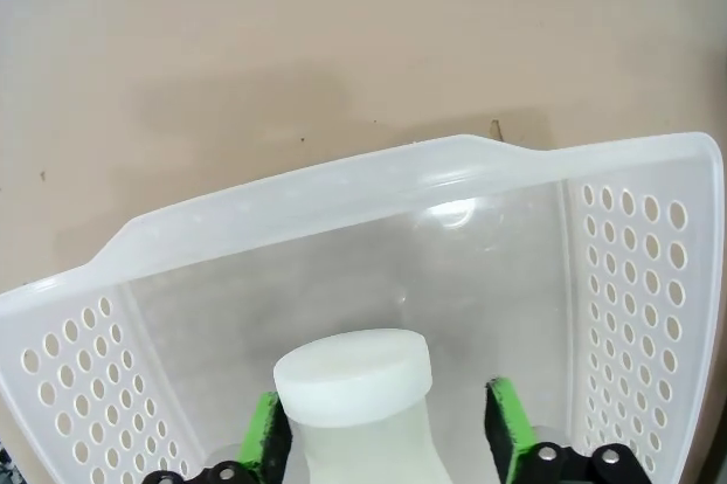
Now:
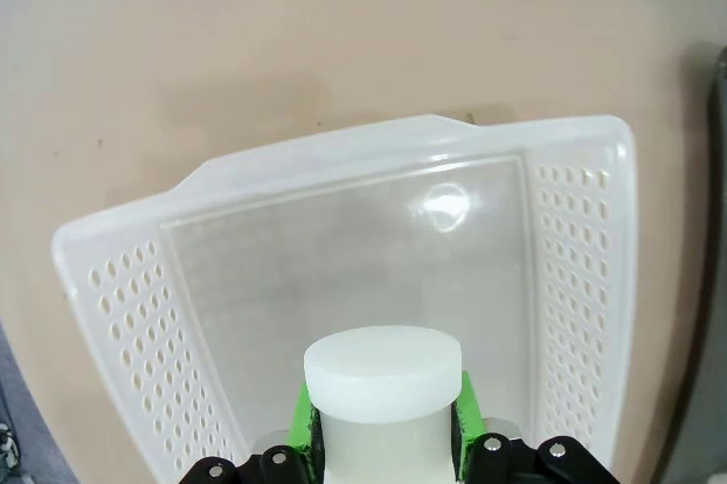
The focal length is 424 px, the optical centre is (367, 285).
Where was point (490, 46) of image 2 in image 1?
[517, 35]
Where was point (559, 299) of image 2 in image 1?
[606, 349]
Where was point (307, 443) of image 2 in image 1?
on the gripper
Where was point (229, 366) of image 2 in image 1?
[213, 435]
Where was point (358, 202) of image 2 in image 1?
[358, 240]
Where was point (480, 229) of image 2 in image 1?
[512, 266]
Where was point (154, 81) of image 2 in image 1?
[101, 97]
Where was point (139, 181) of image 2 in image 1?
[90, 221]
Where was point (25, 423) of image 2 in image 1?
hidden
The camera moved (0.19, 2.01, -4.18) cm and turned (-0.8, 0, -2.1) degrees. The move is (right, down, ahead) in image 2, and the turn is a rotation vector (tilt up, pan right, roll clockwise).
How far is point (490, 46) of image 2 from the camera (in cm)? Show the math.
In image 1: (517, 35)
Lens distortion: too large to triangulate
Estimated depth: about 17.8 cm
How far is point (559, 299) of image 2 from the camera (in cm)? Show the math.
In image 1: (606, 349)
Lens distortion: too large to triangulate
Estimated depth: about 19.6 cm
